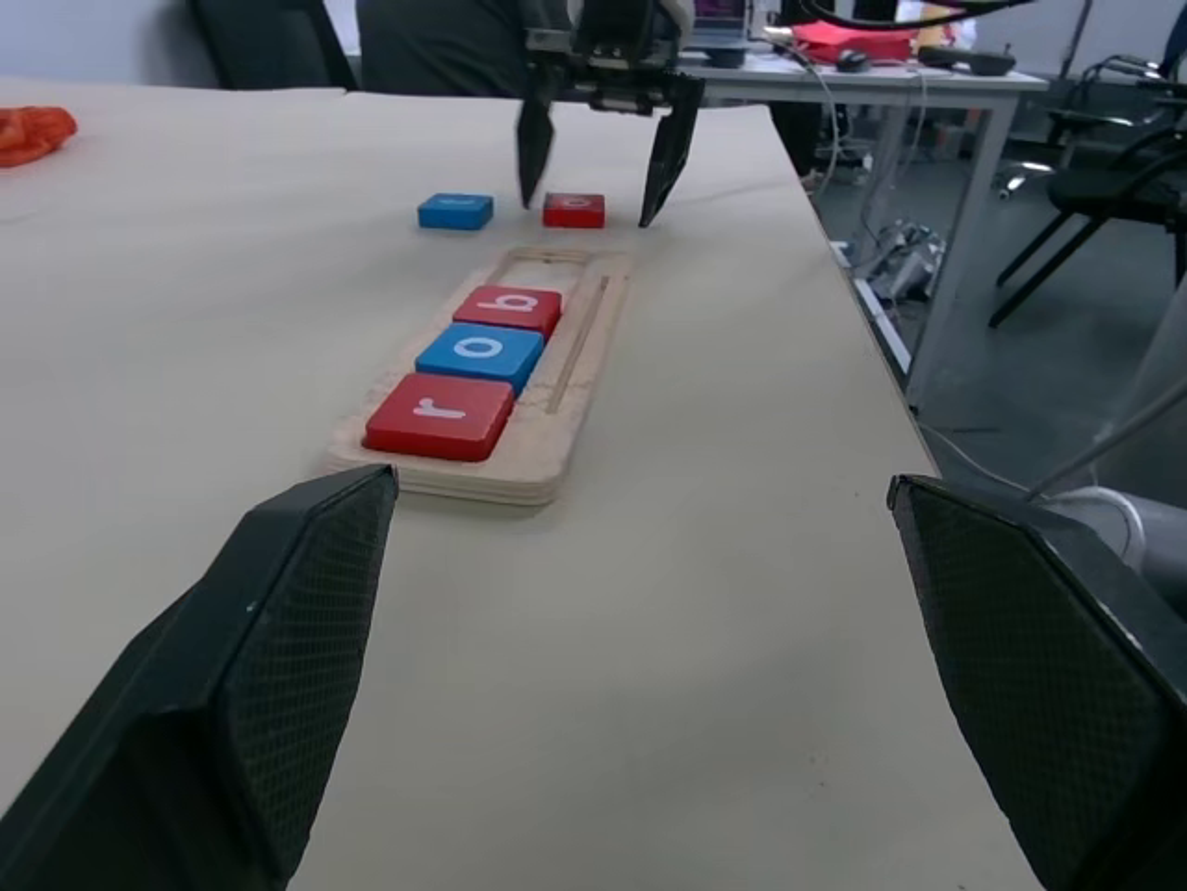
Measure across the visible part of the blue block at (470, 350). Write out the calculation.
Real span ≈ 3.1 cm
Edge pixels: (434, 342), (535, 365)
Span in the image = √((535 − 434)² + (365 − 342)²) = 104 px
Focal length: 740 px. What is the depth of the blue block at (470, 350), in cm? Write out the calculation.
Distance from the camera = focal length × real span ÷ span in the image = 740 × 3.1 ÷ 104 = 22.1 cm
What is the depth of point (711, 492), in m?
0.176
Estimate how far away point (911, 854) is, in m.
0.097
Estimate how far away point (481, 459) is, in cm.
17.3
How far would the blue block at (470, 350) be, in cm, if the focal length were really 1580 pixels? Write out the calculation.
Distance from the camera = focal length × real span ÷ span in the image = 1580 × 3.1 ÷ 104 = 47.1 cm
